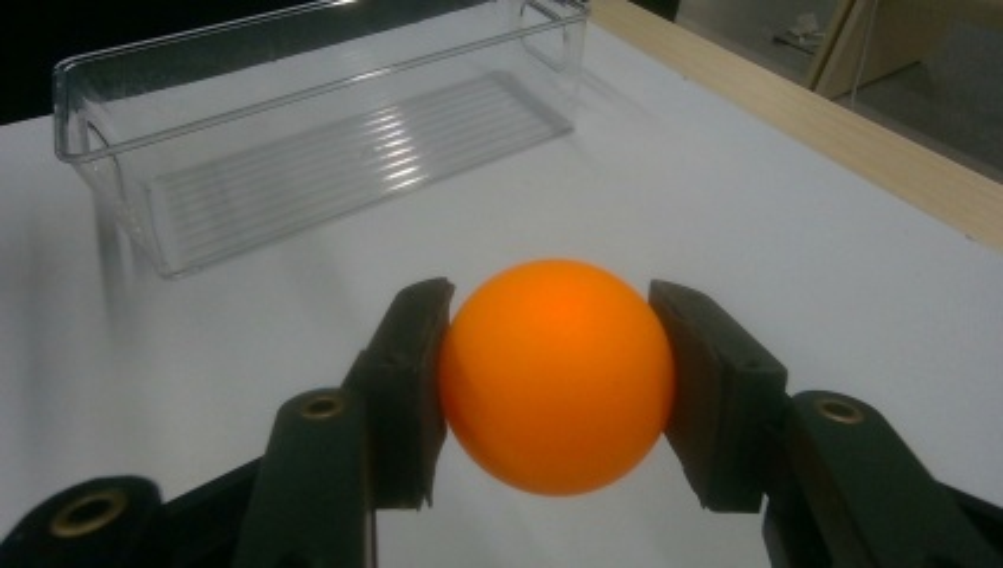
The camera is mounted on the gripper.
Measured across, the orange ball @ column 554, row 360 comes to 36 millimeters.
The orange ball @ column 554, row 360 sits 71 millimeters from the camera.
